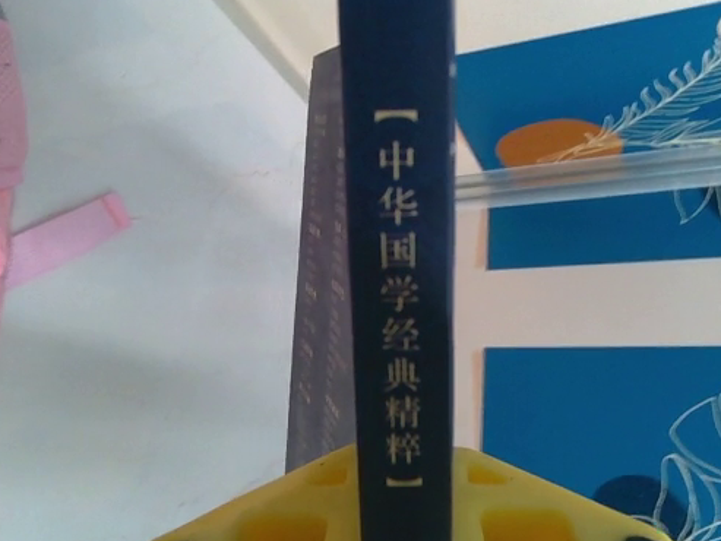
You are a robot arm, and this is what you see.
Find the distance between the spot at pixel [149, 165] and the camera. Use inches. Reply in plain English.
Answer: The spot at pixel [149, 165] appears at a camera distance of 16.9 in.
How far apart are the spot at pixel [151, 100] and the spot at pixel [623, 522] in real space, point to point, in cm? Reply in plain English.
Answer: As the crow flies, the spot at pixel [151, 100] to the spot at pixel [623, 522] is 43.9 cm.
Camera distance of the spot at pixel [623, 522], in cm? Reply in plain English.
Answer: The spot at pixel [623, 522] appears at a camera distance of 6.5 cm.
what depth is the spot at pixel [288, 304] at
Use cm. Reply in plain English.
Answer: The spot at pixel [288, 304] has a depth from the camera of 58.0 cm.
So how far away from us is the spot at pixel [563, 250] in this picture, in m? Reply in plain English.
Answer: The spot at pixel [563, 250] appears at a camera distance of 0.768 m.
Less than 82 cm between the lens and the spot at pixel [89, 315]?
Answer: Yes.
